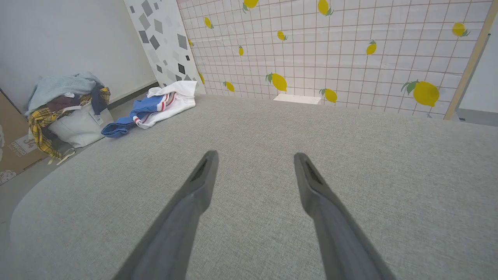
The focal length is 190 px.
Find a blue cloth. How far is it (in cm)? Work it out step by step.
Pixel: (116, 128)
Edge pixels: (104, 135), (161, 95)
Span in pixels = √((161 - 104)² + (135 - 95)²) = 70 px
Physical span ≈ 15.9 cm
Distance from the camera = focal length · physical span / span in pixels = 190 · 15.9 / 70 = 43.2 cm
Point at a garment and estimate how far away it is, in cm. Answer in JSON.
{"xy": [44, 117], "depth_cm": 104.4}
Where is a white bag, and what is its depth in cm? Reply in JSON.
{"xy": [76, 128], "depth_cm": 121.2}
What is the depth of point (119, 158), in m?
0.368
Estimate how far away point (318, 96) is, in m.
0.912
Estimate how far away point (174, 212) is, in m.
0.070
